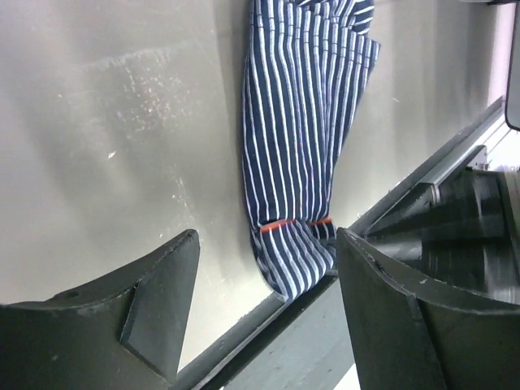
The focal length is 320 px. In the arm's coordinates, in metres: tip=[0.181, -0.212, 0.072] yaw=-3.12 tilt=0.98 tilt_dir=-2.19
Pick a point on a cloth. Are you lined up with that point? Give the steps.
Cloth: at (311, 58)
Where the gripper would land if lowered straight down: (201, 216)
Offset right in the picture ≈ 0.073 m
Offset up in the picture ≈ 0.099 m
Picture right, in the arm's axes = (cos(yaw), sin(yaw)) = (cos(-3.12), sin(-3.12)) = (-1.000, -0.022)
Picture up, in the arm's axes = (-sin(yaw), cos(yaw)) = (0.022, -1.000)
Move = offset right * picture right + offset up * picture up = 0.073 * (-1.000, -0.022) + 0.099 * (0.022, -1.000) = (-0.071, -0.101) m
Goal = tip + move = (0.181, -0.212) + (-0.071, -0.101) = (0.110, -0.313) m
Length of the move = sqrt((-0.071)^2 + (-0.101)^2) = 0.123 m
Lined up (within 0.02 m)? 0.123 >= 0.02, so no
